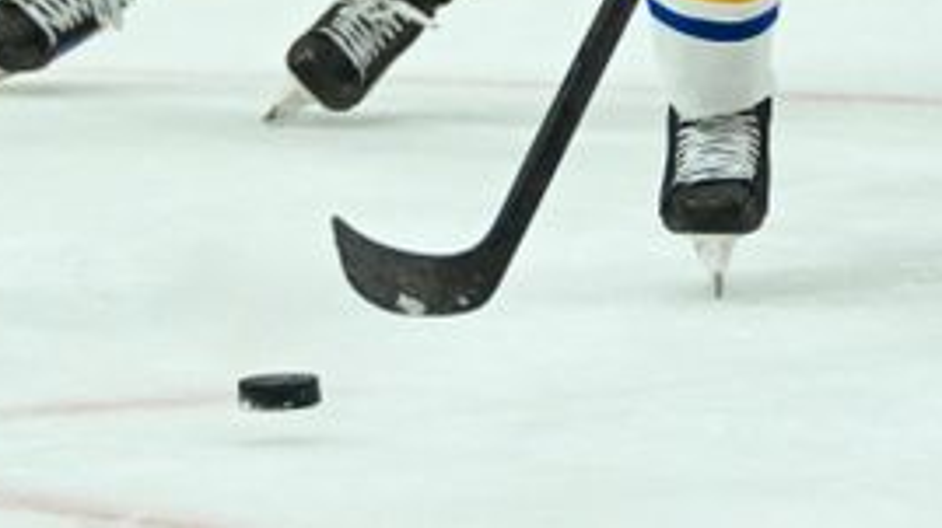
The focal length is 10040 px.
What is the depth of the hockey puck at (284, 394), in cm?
599.2
